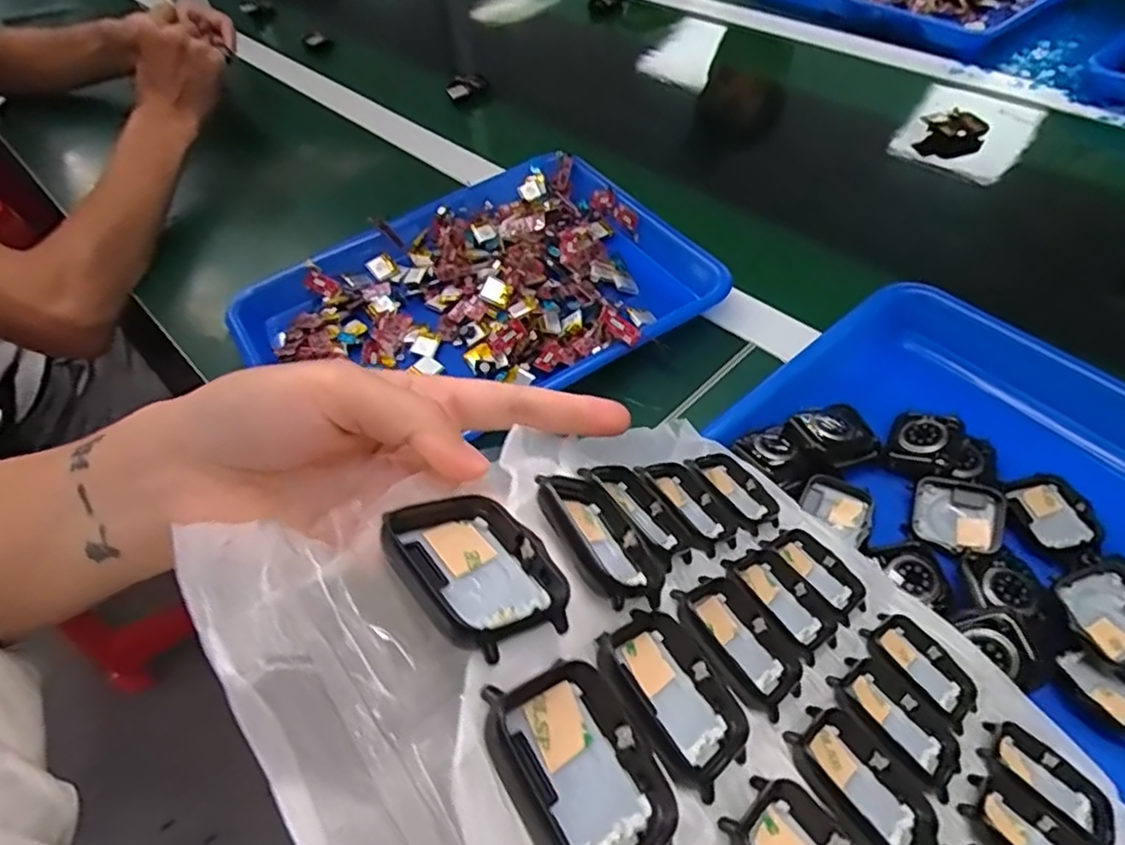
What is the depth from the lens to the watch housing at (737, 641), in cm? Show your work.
Edge pixels: (673, 592), (779, 706)
Actual span parallel to the image plane ≈ 5.2 cm
Span in pixels = sqrt((779 - 673)^2 + (706 - 592)^2) = 156 px
Focal length ≈ 660 px
Depth = focal length * actual span / span in pixels = 660 * 5.2 / 156 = 22.0 cm
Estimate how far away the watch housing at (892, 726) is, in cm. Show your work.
Edge pixels: (848, 672), (956, 773)
Actual span parallel to the image plane ≈ 5.3 cm
Span in pixels = sqrt((956 - 848)^2 + (773 - 672)^2) = 148 px
Depth = focal length * actual span / span in pixels = 660 * 5.3 / 148 = 23.6 cm
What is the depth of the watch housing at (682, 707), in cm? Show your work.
Edge pixels: (603, 635), (714, 798)
Actual span parallel to the image plane ≈ 5.3 cm
Span in pixels = sqrt((714 - 603)^2 + (798 - 635)^2) = 197 px
Depth = focal length * actual span / span in pixels = 660 * 5.3 / 197 = 17.8 cm
